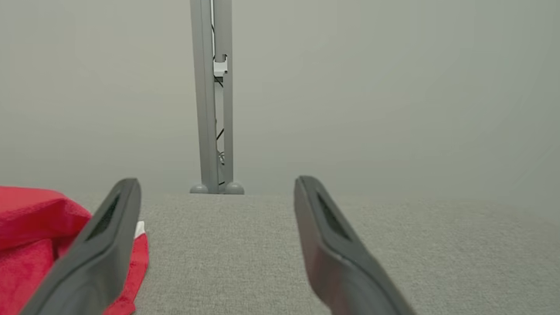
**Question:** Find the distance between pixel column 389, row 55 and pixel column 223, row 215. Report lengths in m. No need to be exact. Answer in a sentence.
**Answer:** I get 0.45 metres.

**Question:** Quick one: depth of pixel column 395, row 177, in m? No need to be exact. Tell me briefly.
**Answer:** About 0.80 metres from the camera.

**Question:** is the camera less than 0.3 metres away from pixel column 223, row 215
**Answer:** No

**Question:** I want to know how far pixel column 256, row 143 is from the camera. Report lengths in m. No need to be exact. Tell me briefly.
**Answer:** Around 0.75 metres.

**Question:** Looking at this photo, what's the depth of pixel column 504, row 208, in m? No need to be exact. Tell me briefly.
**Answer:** Roughly 0.50 metres.

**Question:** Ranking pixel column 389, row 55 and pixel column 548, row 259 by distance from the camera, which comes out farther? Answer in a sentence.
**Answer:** It would be pixel column 389, row 55.

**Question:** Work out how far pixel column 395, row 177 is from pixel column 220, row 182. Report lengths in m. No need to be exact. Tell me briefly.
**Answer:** Straight line: 0.34 metres.

